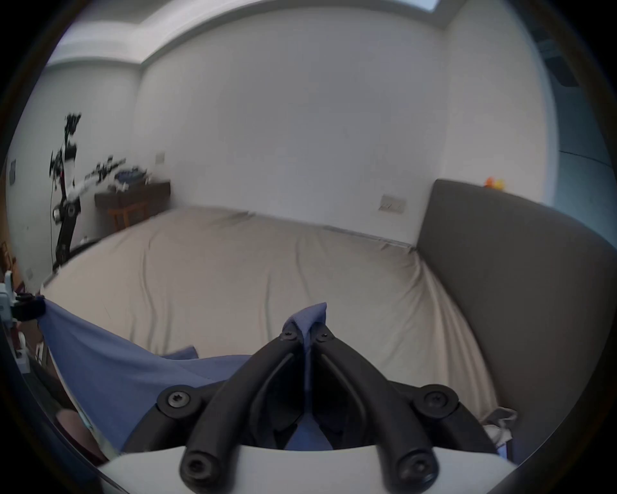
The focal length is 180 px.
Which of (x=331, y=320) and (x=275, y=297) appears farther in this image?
(x=275, y=297)

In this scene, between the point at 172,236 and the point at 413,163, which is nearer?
the point at 172,236

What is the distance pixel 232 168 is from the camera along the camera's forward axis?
1226mm

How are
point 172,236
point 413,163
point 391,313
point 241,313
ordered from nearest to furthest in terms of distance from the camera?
point 241,313 → point 391,313 → point 172,236 → point 413,163

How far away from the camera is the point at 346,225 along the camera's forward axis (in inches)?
49.60

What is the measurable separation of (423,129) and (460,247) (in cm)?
83.5

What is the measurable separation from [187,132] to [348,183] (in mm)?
1425

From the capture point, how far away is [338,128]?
1.001 meters

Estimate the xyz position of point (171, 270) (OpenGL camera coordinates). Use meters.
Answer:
(-0.572, -0.097, -0.618)

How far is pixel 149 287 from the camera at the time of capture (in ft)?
1.640

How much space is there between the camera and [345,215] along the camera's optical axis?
1233 millimetres

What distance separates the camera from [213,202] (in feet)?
4.493

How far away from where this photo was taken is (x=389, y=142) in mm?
976

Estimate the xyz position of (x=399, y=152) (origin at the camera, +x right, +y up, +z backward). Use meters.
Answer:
(0.589, 0.614, -0.988)

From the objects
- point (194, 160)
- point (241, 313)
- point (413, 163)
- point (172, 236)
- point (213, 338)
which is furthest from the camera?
point (194, 160)

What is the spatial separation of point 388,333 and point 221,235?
941mm

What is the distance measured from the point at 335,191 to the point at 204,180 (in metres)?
1.071

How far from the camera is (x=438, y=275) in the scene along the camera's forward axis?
749 millimetres

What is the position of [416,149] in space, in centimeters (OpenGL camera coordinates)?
(70.8, 64.1, -95.2)

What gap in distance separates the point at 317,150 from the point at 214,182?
0.852 m

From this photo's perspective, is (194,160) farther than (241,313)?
Yes

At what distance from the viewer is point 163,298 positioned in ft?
1.561

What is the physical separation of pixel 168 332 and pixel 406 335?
0.704 meters
